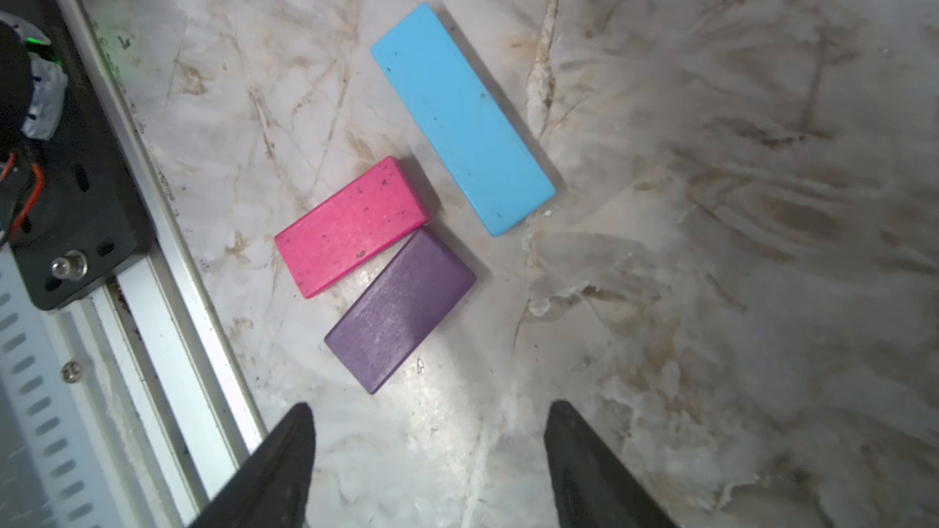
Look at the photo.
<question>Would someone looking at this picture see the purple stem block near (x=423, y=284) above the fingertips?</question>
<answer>Yes.</answer>
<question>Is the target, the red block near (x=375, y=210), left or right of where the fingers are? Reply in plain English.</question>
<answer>I'd say left.</answer>
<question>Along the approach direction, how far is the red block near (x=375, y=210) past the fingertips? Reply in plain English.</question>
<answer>68 millimeters in the pointing direction.</answer>
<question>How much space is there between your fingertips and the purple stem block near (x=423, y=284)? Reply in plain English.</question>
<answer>I'd put it at 54 millimeters.</answer>
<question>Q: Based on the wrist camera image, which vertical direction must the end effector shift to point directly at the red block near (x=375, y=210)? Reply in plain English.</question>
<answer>Up, toward the red block near (x=375, y=210).</answer>
